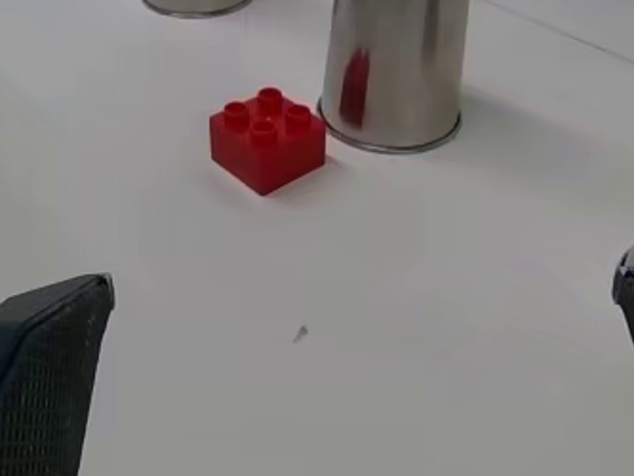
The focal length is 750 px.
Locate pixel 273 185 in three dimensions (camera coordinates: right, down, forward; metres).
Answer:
(-0.016, -0.019, 0.269)

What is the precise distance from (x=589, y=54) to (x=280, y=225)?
19.2cm

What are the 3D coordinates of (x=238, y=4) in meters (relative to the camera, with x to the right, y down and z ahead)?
(-0.040, -0.120, 0.383)

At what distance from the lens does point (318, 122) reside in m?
0.270

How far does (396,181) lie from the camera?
10.95 inches

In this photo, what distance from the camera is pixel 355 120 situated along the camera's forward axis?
0.290 metres

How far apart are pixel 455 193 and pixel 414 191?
0.015m

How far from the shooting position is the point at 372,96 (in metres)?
0.282

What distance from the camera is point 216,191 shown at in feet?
0.882

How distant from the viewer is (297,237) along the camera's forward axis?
0.829ft

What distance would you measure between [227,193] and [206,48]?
0.364 ft

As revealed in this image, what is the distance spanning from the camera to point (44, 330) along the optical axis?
78 mm

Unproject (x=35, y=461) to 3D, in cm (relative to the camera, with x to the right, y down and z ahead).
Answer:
(-2.7, 2.2, 7.2)

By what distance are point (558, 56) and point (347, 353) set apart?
211mm

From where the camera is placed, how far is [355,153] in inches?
11.42

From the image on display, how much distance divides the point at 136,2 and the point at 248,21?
0.062 metres

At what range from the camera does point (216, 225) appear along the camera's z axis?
25.5cm

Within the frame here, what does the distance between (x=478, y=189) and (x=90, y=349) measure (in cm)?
20.5
